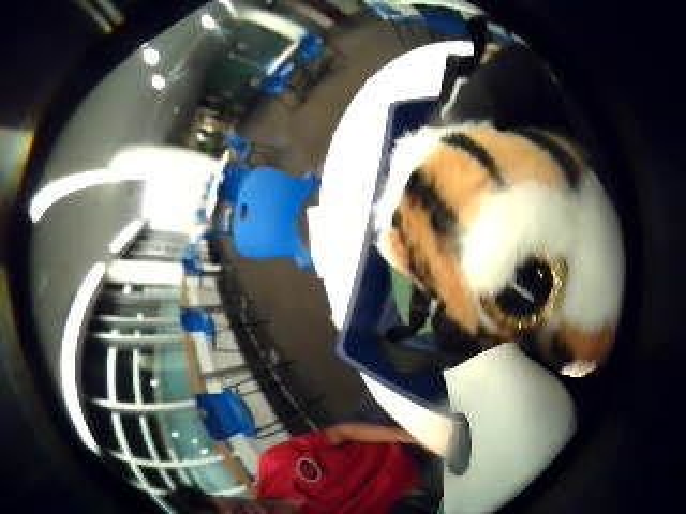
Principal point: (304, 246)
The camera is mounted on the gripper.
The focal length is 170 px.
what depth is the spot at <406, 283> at 19.2 cm
